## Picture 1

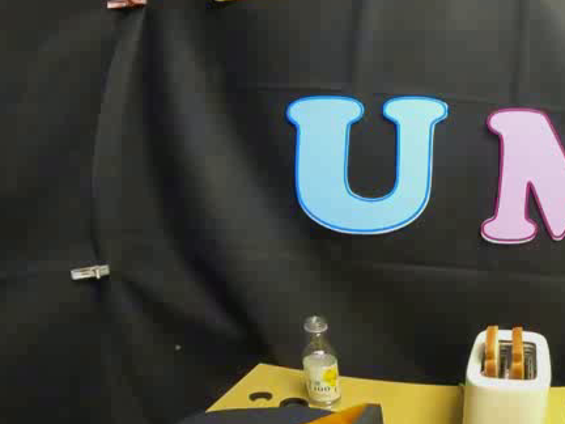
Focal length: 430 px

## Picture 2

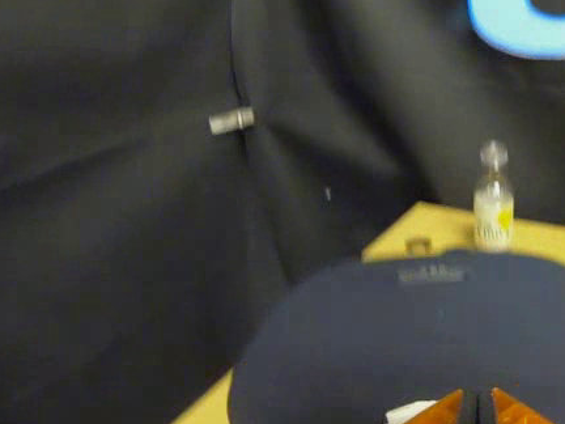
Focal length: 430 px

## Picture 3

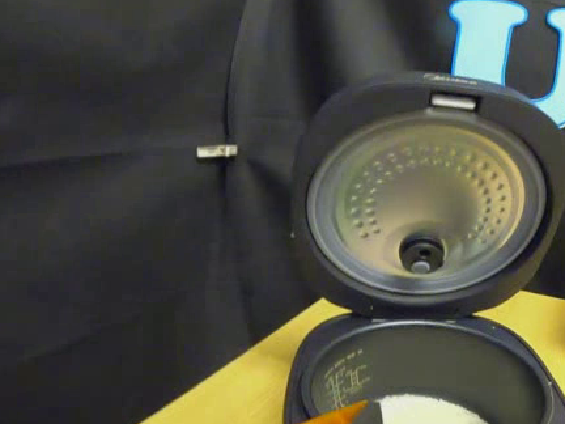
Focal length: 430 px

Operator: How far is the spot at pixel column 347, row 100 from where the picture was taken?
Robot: 297 mm
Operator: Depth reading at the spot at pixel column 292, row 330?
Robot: 666 mm
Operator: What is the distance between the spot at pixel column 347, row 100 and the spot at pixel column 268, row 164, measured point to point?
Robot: 766 mm
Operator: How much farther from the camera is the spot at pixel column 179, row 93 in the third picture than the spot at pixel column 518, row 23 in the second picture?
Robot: 344 mm
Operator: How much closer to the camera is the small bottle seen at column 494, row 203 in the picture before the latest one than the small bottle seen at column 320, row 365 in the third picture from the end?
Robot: 155 mm
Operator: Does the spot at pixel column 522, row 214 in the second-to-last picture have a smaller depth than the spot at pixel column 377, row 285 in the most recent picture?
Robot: no
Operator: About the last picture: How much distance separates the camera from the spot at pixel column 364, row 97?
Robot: 292 mm
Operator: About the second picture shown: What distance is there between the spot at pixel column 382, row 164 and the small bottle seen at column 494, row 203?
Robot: 332 mm
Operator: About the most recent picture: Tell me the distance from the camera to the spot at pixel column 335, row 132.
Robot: 319 mm
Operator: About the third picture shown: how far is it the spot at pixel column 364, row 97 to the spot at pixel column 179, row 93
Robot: 735 mm
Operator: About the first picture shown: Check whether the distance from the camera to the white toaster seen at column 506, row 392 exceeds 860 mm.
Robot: no
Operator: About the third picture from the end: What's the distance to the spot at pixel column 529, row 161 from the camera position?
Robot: 714 mm
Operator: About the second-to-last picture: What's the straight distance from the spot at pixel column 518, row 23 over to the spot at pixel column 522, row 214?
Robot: 416 mm
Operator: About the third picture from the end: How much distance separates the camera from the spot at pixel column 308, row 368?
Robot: 737 mm
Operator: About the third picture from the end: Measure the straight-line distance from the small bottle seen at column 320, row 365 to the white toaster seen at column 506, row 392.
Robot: 351 mm
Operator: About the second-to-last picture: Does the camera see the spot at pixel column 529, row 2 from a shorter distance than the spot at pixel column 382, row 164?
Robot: yes
